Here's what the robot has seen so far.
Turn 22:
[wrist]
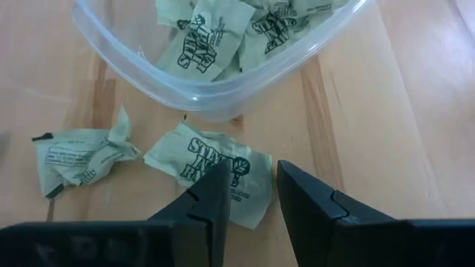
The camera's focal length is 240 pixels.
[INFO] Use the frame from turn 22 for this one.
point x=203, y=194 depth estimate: 3 inches
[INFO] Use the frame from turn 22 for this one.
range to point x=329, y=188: 3 inches
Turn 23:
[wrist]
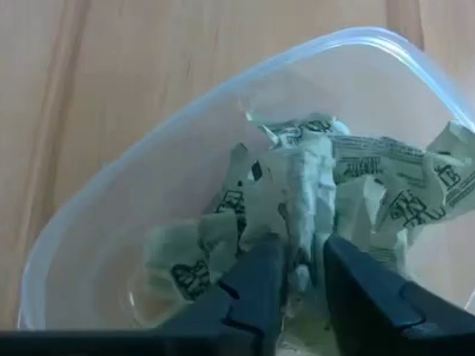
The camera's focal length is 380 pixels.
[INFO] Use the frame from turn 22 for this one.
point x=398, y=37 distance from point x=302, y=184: 5 inches
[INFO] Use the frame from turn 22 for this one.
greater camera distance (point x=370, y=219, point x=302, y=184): point x=302, y=184
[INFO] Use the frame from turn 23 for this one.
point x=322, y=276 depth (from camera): 4 inches
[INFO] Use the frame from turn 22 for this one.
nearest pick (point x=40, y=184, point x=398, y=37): point x=40, y=184
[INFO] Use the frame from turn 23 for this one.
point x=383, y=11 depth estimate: 8 inches
